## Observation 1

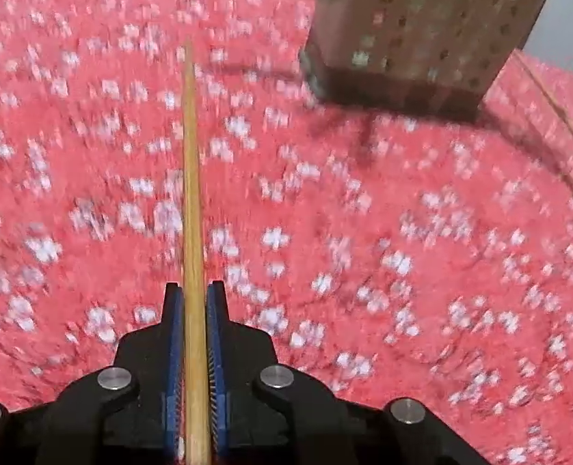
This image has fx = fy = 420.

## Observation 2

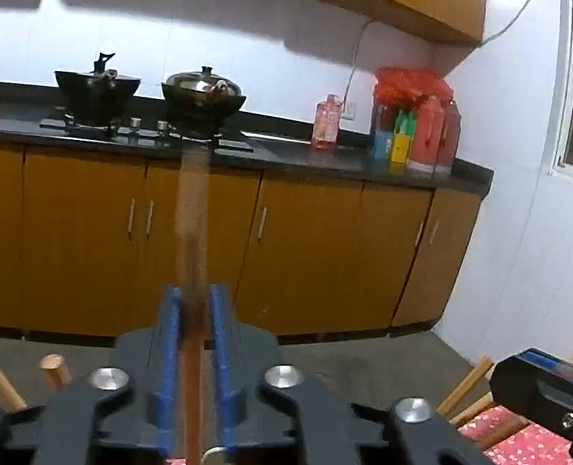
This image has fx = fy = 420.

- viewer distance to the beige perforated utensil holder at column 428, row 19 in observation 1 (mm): 204
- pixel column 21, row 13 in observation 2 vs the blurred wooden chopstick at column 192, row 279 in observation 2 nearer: blurred wooden chopstick at column 192, row 279 in observation 2
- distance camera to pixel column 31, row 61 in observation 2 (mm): 1386
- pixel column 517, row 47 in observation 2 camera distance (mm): 1666
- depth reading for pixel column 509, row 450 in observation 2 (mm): 488
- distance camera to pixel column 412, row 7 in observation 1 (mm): 197
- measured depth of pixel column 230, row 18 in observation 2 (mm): 1674
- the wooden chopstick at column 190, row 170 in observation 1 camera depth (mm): 155
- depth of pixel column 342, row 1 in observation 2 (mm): 1760
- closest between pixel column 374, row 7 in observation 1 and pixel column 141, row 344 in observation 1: pixel column 141, row 344 in observation 1
